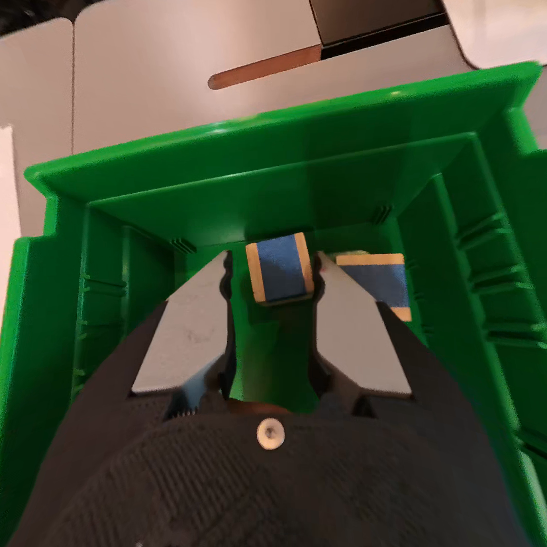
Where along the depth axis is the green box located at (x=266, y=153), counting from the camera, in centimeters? Approximately 10.9 centimetres.
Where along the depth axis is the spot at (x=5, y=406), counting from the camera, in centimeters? Approximately 8.5 centimetres.
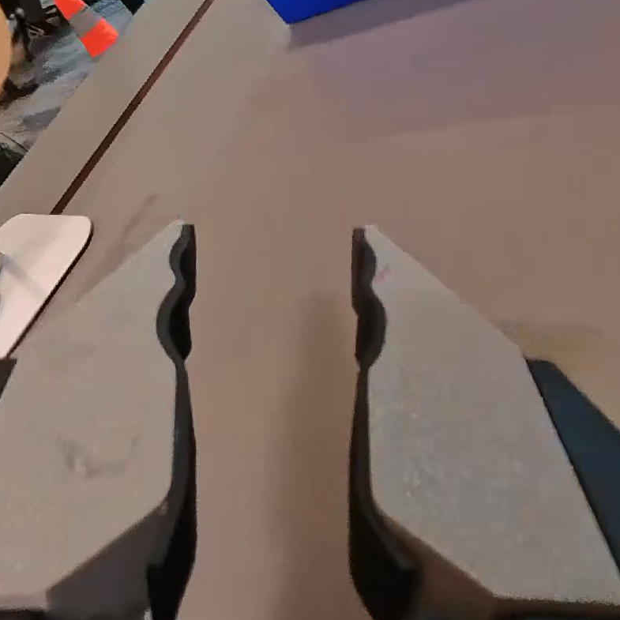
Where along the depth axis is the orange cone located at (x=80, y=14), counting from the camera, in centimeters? Approximately 177.1 centimetres.
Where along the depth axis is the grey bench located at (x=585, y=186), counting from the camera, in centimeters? Approximately 22.6 centimetres.
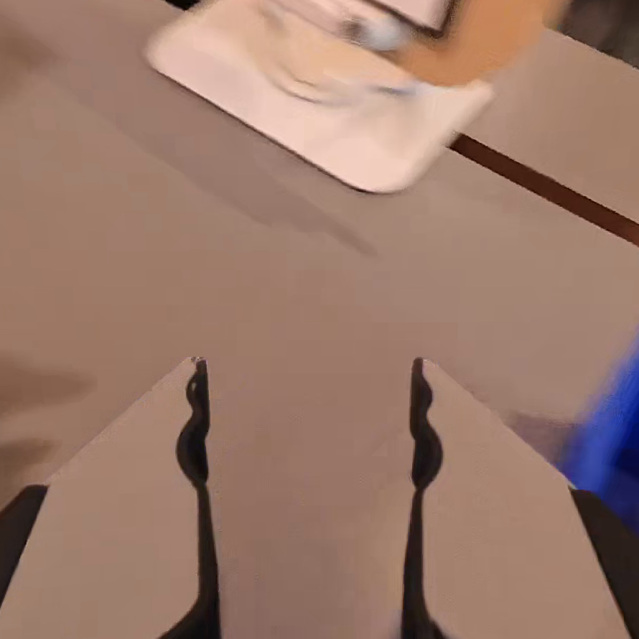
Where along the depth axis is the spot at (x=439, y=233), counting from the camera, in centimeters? Approximately 40.9 centimetres.
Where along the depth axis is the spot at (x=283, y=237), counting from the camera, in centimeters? Approximately 39.7 centimetres.
